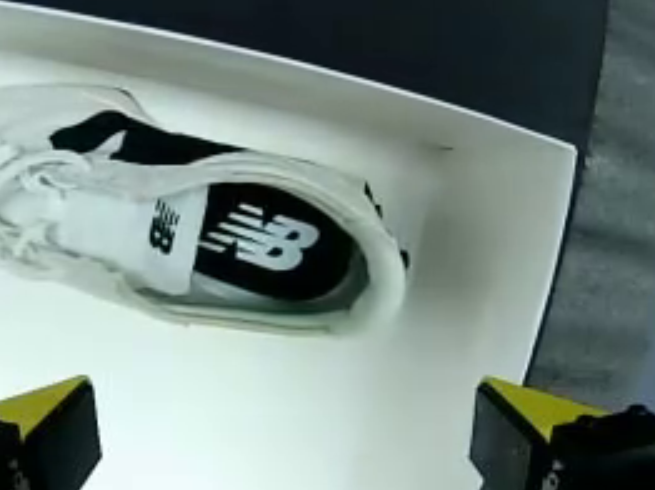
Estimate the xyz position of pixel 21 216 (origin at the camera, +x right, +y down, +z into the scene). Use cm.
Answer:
(-14.3, -1.1, 21.8)

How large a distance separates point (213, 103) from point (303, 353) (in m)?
0.166

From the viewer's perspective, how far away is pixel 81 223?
0.220 meters

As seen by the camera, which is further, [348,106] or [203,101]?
[203,101]

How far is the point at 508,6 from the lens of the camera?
1.058ft

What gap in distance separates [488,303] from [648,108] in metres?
0.255

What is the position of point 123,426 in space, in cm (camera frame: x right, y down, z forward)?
(-13.5, 12.6, 32.5)

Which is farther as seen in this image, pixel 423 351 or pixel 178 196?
pixel 423 351

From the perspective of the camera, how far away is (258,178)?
9.15 inches

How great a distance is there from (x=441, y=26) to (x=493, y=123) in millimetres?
166

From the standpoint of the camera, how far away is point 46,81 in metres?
0.283

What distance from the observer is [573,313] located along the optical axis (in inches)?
14.70

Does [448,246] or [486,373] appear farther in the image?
[448,246]

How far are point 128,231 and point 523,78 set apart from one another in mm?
271

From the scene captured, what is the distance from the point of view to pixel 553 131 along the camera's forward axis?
0.342 metres

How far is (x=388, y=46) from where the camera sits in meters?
0.314

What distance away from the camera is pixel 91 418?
9.9 cm
